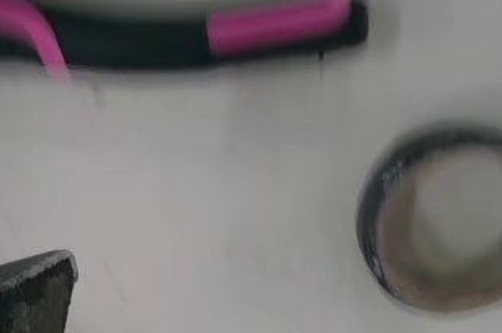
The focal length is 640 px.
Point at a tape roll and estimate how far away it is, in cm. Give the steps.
Location: (388, 214)
Edge pixels: (455, 124), (455, 310)
Size in the image = 310 - 124 = 186 px
Actual size ≈ 4.1 cm
Depth = focal length · actual size / size in the image = 640 · 4.1 / 186 = 14.1 cm
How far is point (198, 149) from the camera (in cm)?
13.5
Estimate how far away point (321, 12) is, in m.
0.118
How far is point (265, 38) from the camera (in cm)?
11.8
